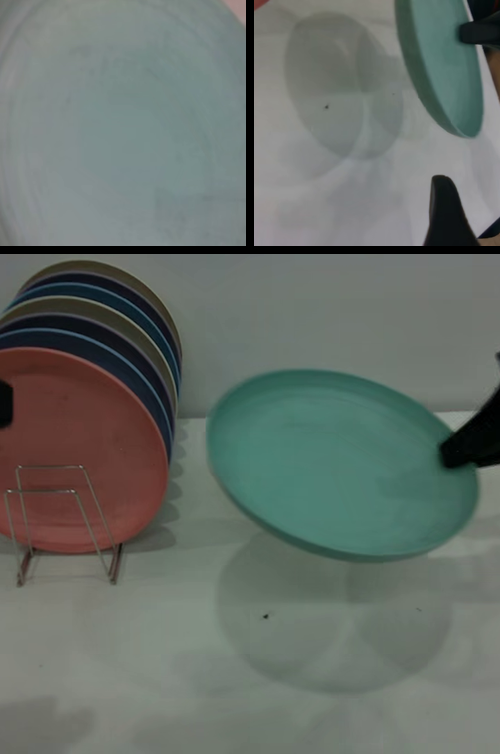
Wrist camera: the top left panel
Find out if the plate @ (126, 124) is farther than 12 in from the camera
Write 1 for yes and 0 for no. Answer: 0
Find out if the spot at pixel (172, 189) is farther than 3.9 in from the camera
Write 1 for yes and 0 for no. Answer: 1
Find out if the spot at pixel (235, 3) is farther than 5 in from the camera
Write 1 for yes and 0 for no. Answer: 1
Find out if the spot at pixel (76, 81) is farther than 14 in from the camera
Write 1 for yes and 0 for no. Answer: 0
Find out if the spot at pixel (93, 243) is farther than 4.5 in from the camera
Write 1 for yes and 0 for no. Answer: 1
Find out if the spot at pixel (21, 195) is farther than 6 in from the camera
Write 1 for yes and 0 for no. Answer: 1
